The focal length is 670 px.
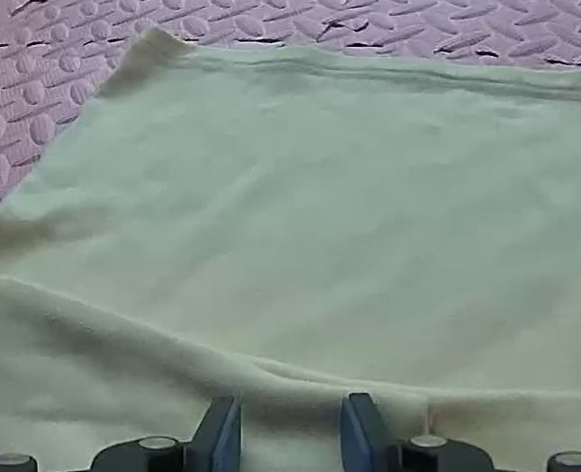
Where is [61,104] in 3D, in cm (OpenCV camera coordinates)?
(-13.1, -7.6, 36.3)

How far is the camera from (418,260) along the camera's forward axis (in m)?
0.222

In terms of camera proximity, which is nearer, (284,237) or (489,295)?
(489,295)

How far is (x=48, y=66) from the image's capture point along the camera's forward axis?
0.410 meters

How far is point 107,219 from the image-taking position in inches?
10.37

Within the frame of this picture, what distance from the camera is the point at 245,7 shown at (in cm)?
42.0

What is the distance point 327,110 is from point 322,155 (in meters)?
0.036

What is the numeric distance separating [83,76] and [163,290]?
0.212 metres

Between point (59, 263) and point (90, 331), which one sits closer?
point (90, 331)

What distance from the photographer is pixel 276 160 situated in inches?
10.89

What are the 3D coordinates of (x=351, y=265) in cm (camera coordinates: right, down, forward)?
(2.1, 1.0, 22.4)

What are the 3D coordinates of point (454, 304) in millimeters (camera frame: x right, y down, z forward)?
(51, 21, 205)

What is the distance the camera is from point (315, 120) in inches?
11.70

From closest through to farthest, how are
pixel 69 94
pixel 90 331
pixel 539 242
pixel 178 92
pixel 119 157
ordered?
pixel 90 331 → pixel 539 242 → pixel 119 157 → pixel 178 92 → pixel 69 94

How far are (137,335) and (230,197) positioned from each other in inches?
3.36

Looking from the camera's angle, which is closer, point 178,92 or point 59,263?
point 59,263

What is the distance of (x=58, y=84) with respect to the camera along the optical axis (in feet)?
1.266

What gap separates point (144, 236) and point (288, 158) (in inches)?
2.69

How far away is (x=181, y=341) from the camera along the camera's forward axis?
0.190 metres

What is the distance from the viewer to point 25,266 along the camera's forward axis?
0.247 metres

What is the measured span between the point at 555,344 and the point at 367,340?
0.057m

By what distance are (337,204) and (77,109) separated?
7.04 inches

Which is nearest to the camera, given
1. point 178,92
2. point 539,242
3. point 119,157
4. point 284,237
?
point 539,242
